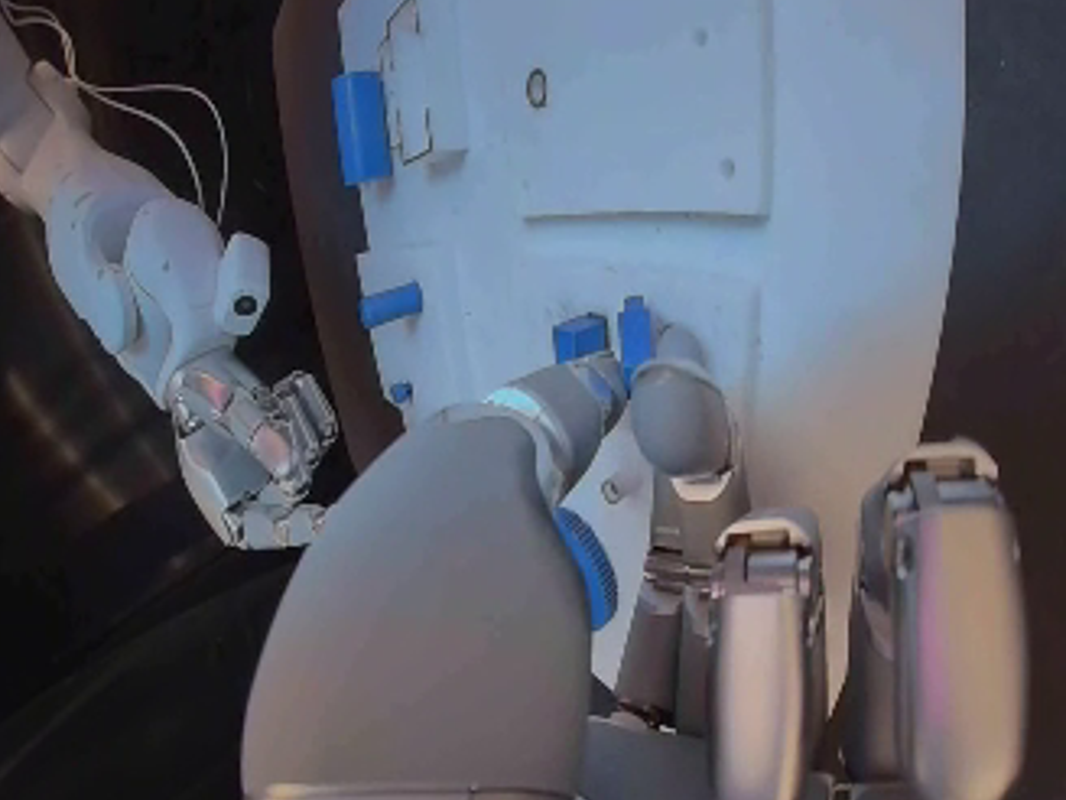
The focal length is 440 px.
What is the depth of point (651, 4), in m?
0.104
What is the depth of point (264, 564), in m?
0.879
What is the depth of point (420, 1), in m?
0.154
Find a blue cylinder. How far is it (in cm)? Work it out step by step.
Location: (359, 121)
Opposite edges: (356, 71), (367, 185)
Size in pixels = √((367 - 356)² + (185 - 71)²) = 115 px
Actual size ≈ 6.3 cm
Distance = focal length · actual size / size in pixels = 440 · 6.3 / 115 = 24.1 cm
